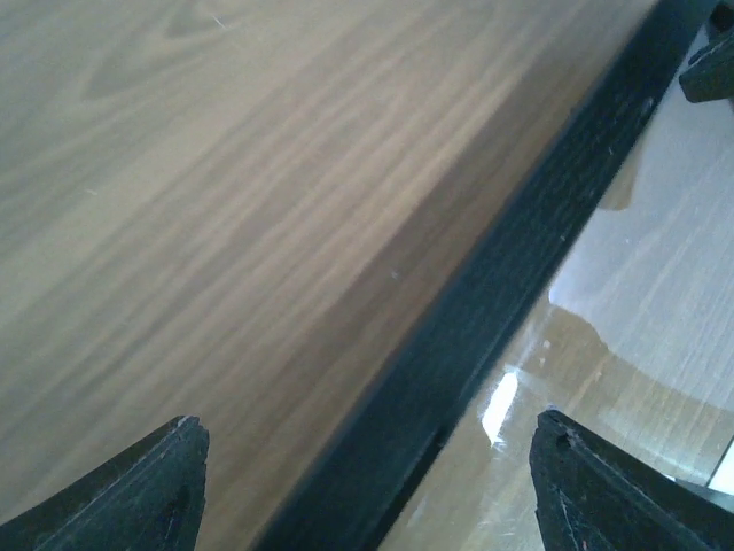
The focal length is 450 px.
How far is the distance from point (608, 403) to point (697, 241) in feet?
0.238

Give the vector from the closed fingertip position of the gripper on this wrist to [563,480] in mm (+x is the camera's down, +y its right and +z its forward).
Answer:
(2, 35, -15)

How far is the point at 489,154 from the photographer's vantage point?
0.161 metres

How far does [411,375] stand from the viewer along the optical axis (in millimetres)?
131

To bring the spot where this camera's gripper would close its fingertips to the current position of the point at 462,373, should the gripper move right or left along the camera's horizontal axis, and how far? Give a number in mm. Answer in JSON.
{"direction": "right", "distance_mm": 28}

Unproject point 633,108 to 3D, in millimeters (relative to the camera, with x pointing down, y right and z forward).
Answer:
(-68, 106, 175)

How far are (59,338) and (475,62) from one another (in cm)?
17.0

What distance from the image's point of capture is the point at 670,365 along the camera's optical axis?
5.69 inches

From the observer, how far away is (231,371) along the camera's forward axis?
0.127 m

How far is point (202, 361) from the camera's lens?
0.127 meters

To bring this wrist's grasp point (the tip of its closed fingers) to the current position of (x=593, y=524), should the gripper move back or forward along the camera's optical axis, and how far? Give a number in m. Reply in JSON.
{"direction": "back", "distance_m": 0.024}

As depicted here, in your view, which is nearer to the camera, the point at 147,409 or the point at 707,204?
the point at 147,409

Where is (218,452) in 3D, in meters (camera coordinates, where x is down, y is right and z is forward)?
(0.046, -0.039, 0.120)

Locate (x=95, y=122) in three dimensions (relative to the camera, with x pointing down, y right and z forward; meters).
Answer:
(-0.052, -0.088, 0.146)

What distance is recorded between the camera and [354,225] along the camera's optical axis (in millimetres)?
146

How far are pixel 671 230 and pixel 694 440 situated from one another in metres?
0.072

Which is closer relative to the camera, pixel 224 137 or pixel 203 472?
pixel 203 472

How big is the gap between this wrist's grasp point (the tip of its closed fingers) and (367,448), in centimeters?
3.1

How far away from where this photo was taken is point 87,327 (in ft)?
0.413

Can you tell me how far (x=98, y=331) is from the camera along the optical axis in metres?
0.126

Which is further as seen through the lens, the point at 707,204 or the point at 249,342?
the point at 707,204

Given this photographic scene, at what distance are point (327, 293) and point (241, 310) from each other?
0.026 meters

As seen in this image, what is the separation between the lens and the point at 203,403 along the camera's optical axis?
0.124 metres

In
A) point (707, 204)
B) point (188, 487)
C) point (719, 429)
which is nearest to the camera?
point (188, 487)

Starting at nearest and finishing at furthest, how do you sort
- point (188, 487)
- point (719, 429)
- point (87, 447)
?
point (188, 487) < point (87, 447) < point (719, 429)

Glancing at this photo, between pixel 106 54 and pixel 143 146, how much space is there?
0.130 feet

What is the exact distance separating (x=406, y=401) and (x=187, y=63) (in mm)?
136
